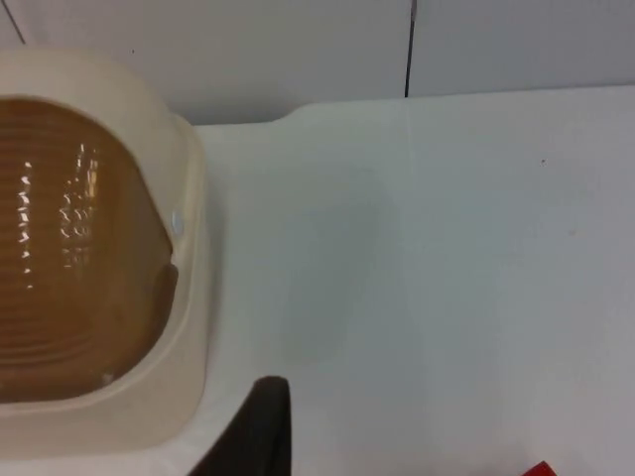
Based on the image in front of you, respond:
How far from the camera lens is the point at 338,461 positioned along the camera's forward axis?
1.479 ft

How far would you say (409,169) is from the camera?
24.76 inches

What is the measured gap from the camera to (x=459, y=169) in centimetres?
62.5

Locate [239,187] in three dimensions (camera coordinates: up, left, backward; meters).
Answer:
(0.070, 0.080, -0.626)

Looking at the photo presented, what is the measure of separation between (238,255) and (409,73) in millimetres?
283

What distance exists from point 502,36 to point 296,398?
42.4 centimetres

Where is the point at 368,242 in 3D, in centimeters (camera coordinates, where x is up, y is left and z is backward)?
(1.2, -4.9, -57.4)

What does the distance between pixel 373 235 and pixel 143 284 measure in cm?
26.6

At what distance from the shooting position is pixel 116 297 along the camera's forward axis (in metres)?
0.349

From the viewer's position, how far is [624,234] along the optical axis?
56.2 centimetres

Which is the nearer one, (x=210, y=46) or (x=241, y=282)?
(x=241, y=282)

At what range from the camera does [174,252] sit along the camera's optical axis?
0.403 metres

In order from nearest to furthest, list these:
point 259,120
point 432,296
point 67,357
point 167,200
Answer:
point 67,357, point 167,200, point 432,296, point 259,120

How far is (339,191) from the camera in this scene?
2.019 feet

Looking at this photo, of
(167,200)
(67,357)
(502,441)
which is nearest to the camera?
(67,357)

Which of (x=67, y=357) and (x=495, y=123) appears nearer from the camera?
(x=67, y=357)

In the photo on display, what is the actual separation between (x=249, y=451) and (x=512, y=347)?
45.0 centimetres

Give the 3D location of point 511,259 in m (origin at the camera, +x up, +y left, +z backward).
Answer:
(-0.004, -0.177, -0.553)

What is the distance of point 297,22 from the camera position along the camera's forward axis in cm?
60.3

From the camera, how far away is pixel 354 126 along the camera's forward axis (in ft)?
2.210

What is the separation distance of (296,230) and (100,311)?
0.270 meters

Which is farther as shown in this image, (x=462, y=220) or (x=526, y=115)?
(x=526, y=115)

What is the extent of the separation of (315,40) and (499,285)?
12.16 inches
